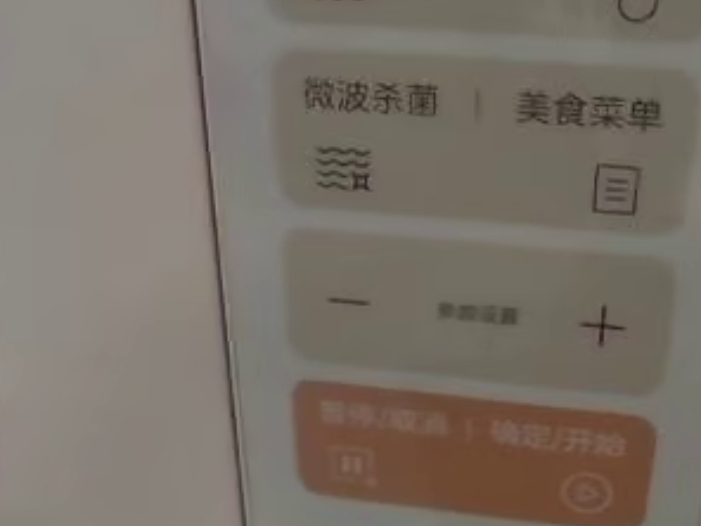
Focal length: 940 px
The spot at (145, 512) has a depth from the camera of 17.5 cm.
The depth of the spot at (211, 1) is 13.2 cm.
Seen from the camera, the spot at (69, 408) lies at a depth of 17.0 cm.
